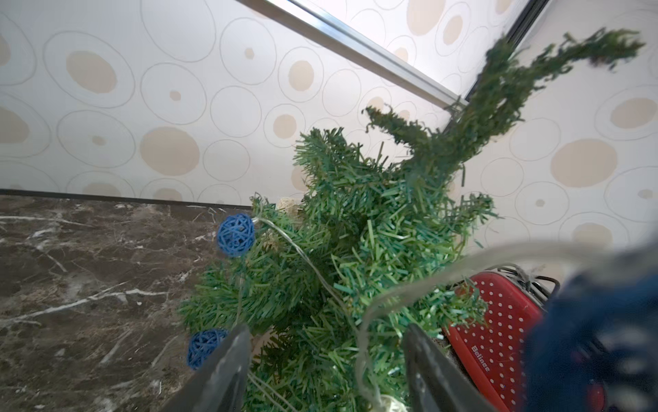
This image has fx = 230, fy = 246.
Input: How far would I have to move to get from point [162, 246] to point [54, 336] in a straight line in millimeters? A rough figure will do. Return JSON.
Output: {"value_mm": 168}
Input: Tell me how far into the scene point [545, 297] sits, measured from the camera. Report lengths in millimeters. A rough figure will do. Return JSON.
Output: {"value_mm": 438}
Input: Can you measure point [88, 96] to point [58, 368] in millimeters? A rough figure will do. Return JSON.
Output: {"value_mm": 376}
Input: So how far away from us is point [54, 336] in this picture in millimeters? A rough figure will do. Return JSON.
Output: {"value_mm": 277}
